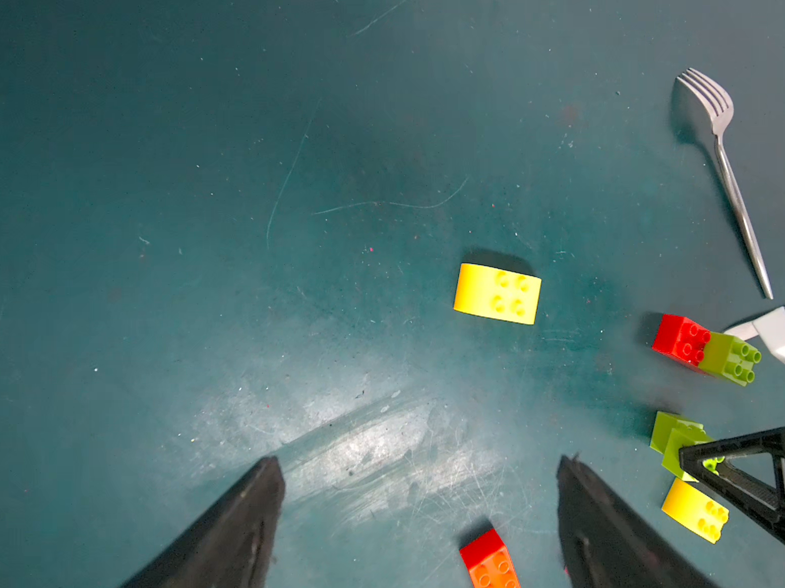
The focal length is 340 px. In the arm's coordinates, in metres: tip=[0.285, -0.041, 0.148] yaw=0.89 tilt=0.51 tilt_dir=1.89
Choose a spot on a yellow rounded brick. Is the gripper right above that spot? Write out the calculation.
Yellow rounded brick: pixel (496, 294)
Spot straight below the gripper: (363, 360)
Gap right in the picture ≈ 0.088 m
Gap up in the picture ≈ 0.041 m
Picture right, in the arm's axes = (cos(yaw), sin(yaw)) = (cos(0.89), sin(0.89)) = (0.629, 0.777)
Picture up, in the arm's axes = (-sin(yaw), cos(yaw)) = (-0.777, 0.629)
Move = gap right * picture right + gap up * picture up = 0.088 * (0.629, 0.777) + 0.041 * (-0.777, 0.629) = (0.023, 0.094) m
New position = tip + move = (0.285, -0.041) + (0.023, 0.094) = (0.308, 0.053) m
Distance to move = sqrt(0.023^2 + 0.094^2) = 0.097 m
Lined up (within 0.02 m)? 0.097 >= 0.02, so no
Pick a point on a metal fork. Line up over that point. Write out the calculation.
Metal fork: pixel (715, 99)
Spot straight below the gripper: (363, 360)
Gap right in the picture ≈ 0.291 m
Gap up in the picture ≈ 0.188 m
Picture right, in the arm's axes = (cos(yaw), sin(yaw)) = (cos(0.89), sin(0.89)) = (0.629, 0.777)
Picture up, in the arm's axes = (-sin(yaw), cos(yaw)) = (-0.777, 0.629)
Move = gap right * picture right + gap up * picture up = 0.291 * (0.629, 0.777) + 0.188 * (-0.777, 0.629) = (0.037, 0.344) m
New position = tip + move = (0.285, -0.041) + (0.037, 0.344) = (0.322, 0.303) m
Distance to move = sqrt(0.037^2 + 0.344^2) = 0.346 m
Lined up already (within 0.02 m)? 0.346 >= 0.02, so no
